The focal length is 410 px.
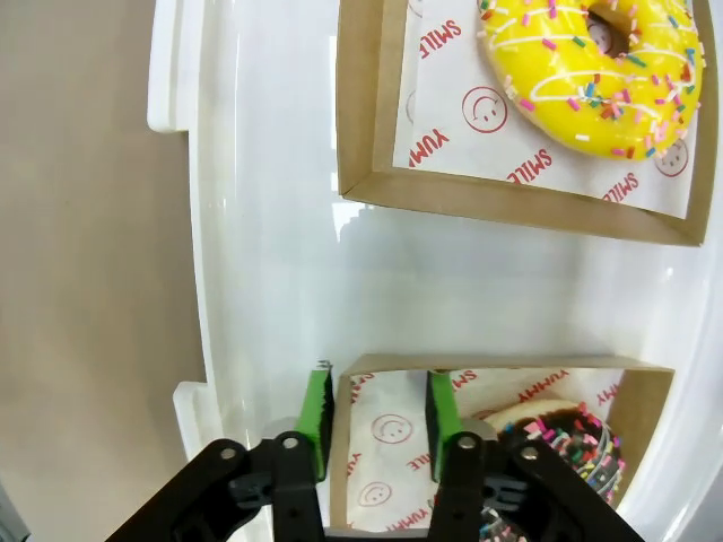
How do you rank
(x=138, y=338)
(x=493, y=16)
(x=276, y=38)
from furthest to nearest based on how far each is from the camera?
(x=138, y=338), (x=276, y=38), (x=493, y=16)

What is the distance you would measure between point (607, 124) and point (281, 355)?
15.2 centimetres

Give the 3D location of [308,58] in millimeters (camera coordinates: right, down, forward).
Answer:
(-20, -81, 134)

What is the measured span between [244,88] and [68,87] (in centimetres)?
9.7

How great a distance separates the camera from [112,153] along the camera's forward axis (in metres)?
0.151

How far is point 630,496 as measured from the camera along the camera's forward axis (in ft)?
0.641

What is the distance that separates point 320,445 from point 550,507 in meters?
0.065

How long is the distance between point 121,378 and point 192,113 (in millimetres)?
140

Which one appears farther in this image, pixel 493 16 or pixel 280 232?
pixel 280 232

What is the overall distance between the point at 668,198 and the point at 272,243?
0.165 m

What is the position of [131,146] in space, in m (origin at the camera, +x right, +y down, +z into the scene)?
(-0.099, -0.058, 0.151)

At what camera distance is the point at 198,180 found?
13.4 cm

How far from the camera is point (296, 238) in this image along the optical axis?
15.4 cm

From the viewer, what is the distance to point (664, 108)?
0.343 feet

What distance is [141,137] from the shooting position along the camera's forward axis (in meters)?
0.150

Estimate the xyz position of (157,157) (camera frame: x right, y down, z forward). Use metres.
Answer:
(-0.086, -0.052, 0.152)

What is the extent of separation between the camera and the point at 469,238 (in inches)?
5.98

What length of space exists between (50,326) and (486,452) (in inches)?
8.60

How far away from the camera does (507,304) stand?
0.525ft

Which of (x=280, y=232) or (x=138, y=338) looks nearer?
(x=280, y=232)

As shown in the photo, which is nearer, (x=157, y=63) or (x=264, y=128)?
(x=157, y=63)

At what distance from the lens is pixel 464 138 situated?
141 mm

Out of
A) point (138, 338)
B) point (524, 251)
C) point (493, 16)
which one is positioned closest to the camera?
point (493, 16)
